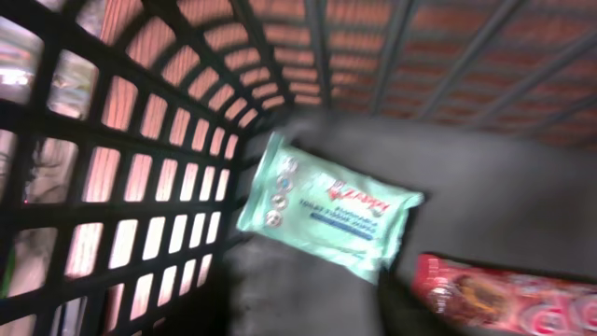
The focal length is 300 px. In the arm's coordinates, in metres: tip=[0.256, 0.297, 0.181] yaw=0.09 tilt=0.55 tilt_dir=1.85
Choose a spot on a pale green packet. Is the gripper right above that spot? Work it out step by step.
Pale green packet: pixel (318, 206)
Going straight down, the gripper lands at: (320, 227)
Error right in the image ≈ -0.001 m
Error up in the image ≈ 0.017 m
Image right, in the arm's axes = (cos(yaw), sin(yaw)) = (cos(0.09), sin(0.09)) = (0.996, 0.090)
Image up, in the arm's axes = (-sin(yaw), cos(yaw)) = (-0.090, 0.996)
Move = error right * image right + error up * image up = -0.001 * (0.996, 0.090) + 0.017 * (-0.090, 0.996) = (-0.003, 0.017) m
Target = tip + move = (0.256, 0.297) + (-0.003, 0.017) = (0.253, 0.314) m
Length of the move = sqrt((-0.003)^2 + 0.017^2) = 0.017 m
Lined up (within 0.02 m)? 0.017 < 0.02, so yes
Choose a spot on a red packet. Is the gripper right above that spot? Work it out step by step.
Red packet: pixel (502, 300)
Going straight down, the gripper lands at: (320, 227)
Error right in the image ≈ 0.133 m
Error up in the image ≈ -0.049 m
Image right, in the arm's axes = (cos(yaw), sin(yaw)) = (cos(0.09), sin(0.09)) = (0.996, 0.090)
Image up, in the arm's axes = (-sin(yaw), cos(yaw)) = (-0.090, 0.996)
Move = error right * image right + error up * image up = 0.133 * (0.996, 0.090) + (-0.049) * (-0.090, 0.996) = (0.137, -0.037) m
Target = tip + move = (0.256, 0.297) + (0.137, -0.037) = (0.393, 0.260) m
Length of the move = sqrt(0.137^2 + (-0.037)^2) = 0.142 m
Lined up (within 0.02 m)? 0.142 >= 0.02, so no
